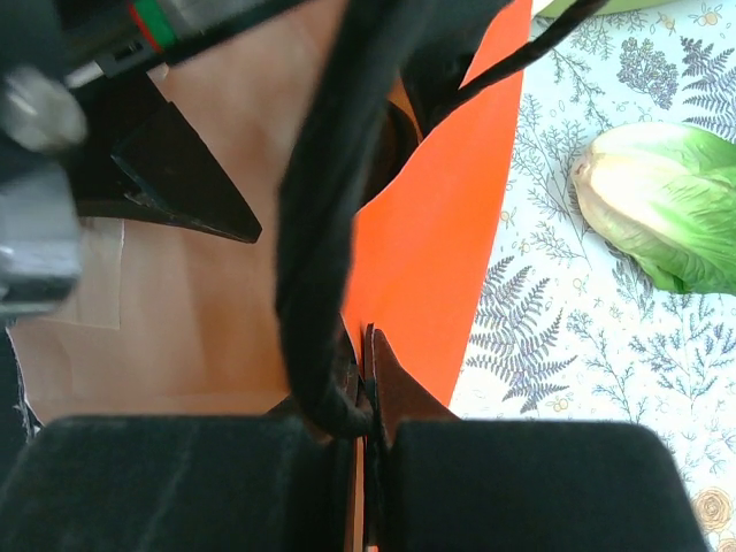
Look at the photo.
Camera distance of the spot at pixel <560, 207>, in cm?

40.4 centimeters

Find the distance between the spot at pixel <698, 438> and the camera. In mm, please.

398 millimeters

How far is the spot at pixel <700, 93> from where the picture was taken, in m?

0.422 meters

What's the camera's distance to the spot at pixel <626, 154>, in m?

0.332 meters

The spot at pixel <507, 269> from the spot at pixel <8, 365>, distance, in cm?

42.3 centimeters

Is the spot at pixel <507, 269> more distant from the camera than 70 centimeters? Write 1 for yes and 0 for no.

0

